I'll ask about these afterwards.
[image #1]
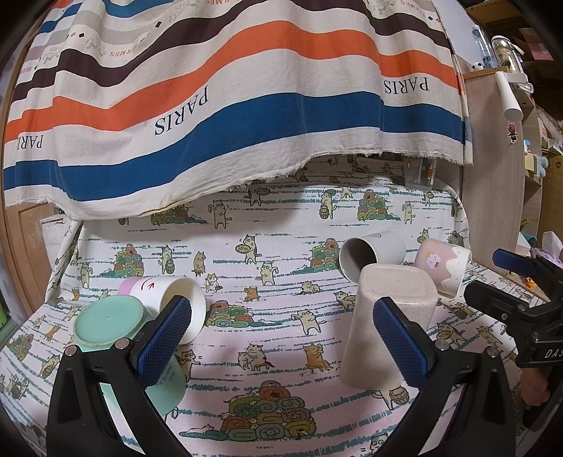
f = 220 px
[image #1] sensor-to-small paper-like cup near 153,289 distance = 19 cm
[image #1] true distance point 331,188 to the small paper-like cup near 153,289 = 33 cm
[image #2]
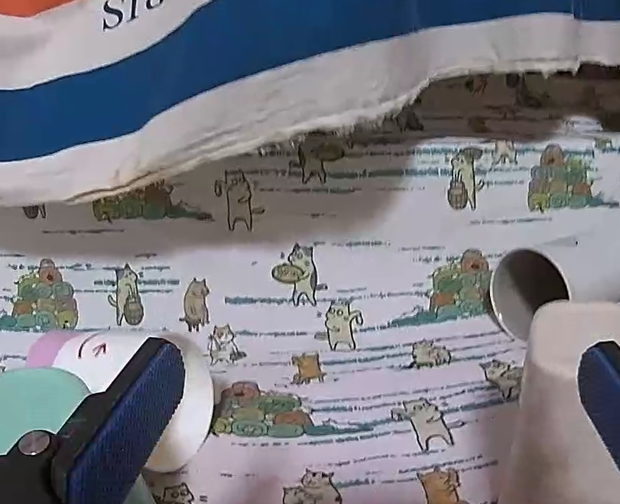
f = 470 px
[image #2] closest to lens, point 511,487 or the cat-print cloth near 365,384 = point 511,487
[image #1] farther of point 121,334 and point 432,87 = point 432,87
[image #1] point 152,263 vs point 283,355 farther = point 152,263
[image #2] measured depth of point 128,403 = 9 cm
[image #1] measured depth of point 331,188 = 38 cm
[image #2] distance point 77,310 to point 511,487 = 37 cm
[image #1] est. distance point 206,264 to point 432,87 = 58 cm
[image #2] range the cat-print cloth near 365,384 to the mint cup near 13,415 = 23 cm
